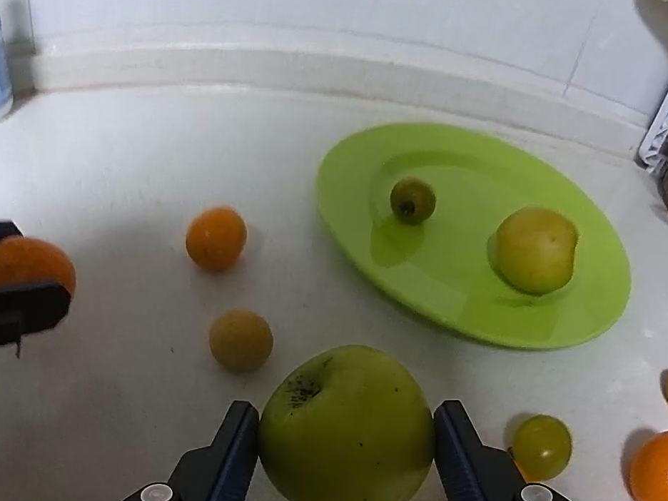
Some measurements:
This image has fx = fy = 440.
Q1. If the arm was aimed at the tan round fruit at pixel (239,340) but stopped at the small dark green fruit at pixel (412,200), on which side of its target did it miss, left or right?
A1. right

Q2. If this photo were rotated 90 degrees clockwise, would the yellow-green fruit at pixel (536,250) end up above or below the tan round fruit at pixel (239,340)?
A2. below

